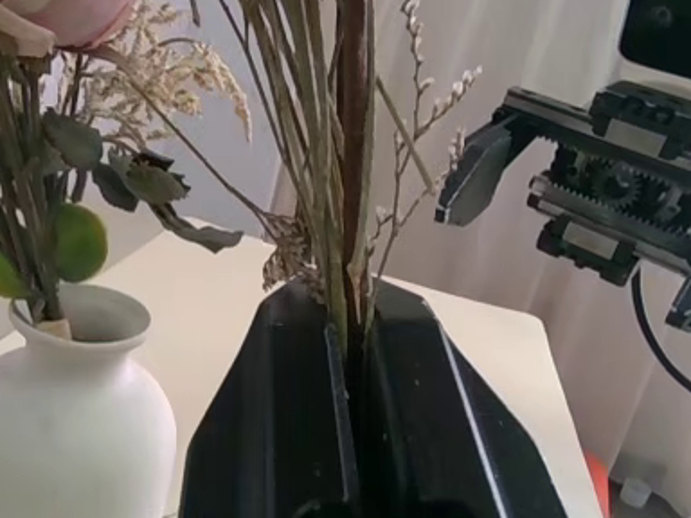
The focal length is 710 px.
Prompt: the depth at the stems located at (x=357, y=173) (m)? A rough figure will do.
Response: 0.08m

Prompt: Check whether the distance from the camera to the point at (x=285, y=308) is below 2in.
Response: no

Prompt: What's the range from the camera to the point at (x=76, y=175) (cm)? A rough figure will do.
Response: 20cm

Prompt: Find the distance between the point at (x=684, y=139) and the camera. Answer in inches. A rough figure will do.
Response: 9in

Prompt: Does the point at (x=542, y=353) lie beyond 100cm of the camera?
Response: no

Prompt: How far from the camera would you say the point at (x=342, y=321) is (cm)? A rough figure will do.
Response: 8cm

